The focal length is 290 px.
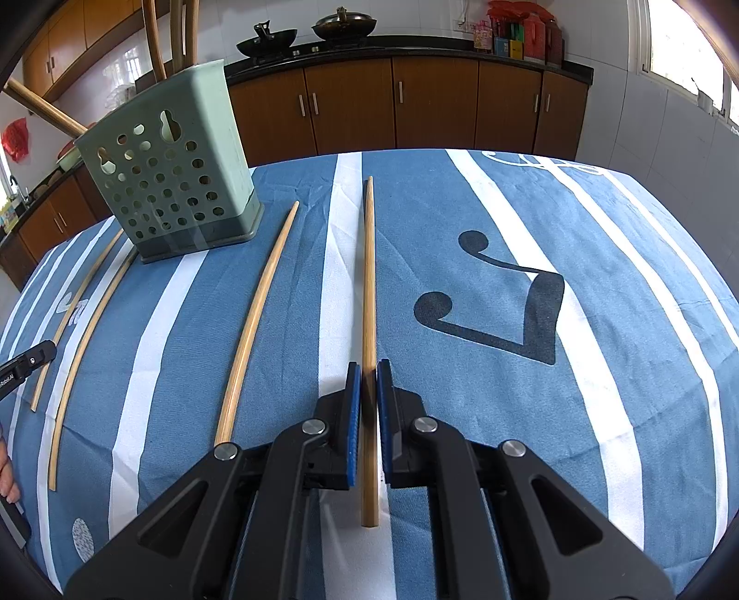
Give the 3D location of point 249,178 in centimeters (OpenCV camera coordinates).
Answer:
(-10.1, -10.2, 21.0)

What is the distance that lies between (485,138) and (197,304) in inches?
60.02

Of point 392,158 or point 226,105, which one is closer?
point 226,105

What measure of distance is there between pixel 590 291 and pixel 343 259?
17.5 centimetres

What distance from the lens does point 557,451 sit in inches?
3.77

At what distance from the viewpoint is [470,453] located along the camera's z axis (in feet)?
0.217

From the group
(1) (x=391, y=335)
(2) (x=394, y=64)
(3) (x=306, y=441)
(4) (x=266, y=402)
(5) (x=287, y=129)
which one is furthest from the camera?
(5) (x=287, y=129)

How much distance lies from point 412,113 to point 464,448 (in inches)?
55.09

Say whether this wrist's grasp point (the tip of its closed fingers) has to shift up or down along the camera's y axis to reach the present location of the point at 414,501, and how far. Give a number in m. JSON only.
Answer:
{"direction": "down", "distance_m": 0.045}

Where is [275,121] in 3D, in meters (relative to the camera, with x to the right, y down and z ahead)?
(-0.427, -0.811, 1.066)

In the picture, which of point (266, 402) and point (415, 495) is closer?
point (415, 495)

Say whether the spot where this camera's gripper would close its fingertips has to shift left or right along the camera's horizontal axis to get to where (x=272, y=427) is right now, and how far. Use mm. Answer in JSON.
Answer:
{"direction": "left", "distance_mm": 46}

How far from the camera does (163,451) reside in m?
0.105

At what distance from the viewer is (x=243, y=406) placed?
12.4 centimetres

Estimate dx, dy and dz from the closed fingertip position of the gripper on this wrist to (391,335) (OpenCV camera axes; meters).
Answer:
(0.010, -0.018, 0.017)

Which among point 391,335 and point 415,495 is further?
point 391,335

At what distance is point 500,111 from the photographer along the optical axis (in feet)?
3.598

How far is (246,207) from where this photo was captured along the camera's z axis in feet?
0.673

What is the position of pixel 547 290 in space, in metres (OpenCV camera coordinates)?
(0.114, -0.006, 0.158)

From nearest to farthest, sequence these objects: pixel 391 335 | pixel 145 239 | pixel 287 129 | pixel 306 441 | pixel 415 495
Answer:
pixel 306 441
pixel 415 495
pixel 391 335
pixel 145 239
pixel 287 129

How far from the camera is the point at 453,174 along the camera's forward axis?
266mm

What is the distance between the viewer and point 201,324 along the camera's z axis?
0.159 m

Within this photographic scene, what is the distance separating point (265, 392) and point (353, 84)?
4.283ft

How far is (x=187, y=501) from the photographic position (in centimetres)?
4.6

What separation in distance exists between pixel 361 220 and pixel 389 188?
0.191ft

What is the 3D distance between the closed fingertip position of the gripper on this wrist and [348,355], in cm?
1.8

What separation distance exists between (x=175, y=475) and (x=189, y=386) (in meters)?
0.052
